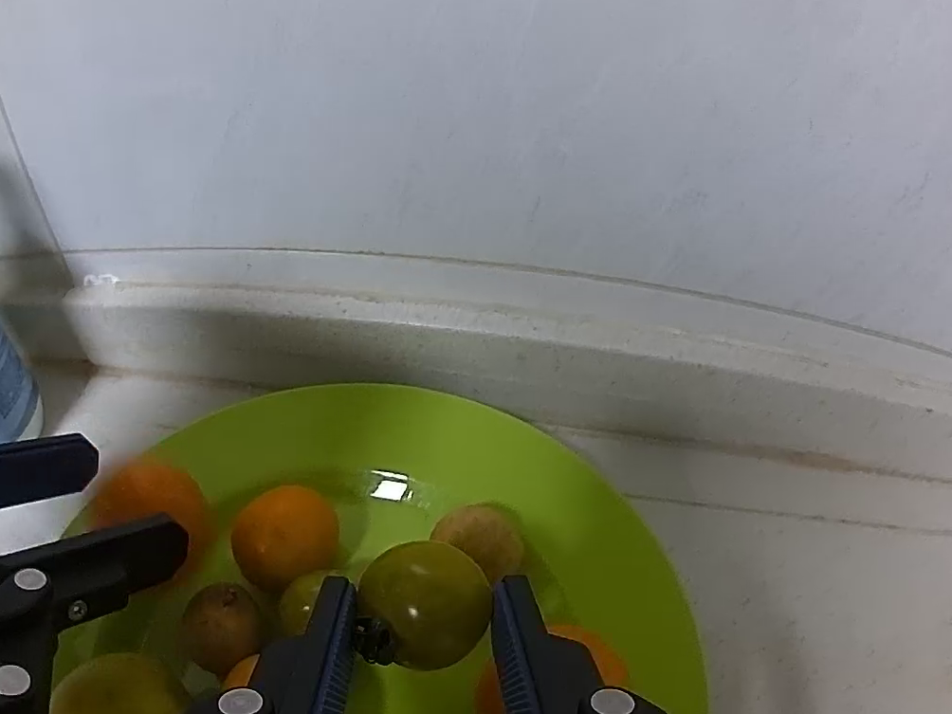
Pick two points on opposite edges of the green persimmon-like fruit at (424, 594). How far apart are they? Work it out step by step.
Actual size ≈ 2.7 cm
Edge pixels: (418, 671), (429, 540)
Apparent size = √((429 − 418)² + (671 − 540)²) = 131 px
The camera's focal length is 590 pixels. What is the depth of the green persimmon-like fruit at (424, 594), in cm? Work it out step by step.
Distance = focal length × actual size / apparent size = 590 × 2.7 / 131 = 12.2 cm
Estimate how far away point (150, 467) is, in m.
0.177
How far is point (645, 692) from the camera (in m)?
0.148
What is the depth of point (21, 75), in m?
0.155
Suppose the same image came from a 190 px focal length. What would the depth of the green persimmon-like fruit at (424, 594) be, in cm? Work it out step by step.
Distance = focal length × actual size / apparent size = 190 × 2.7 / 131 = 3.9 cm
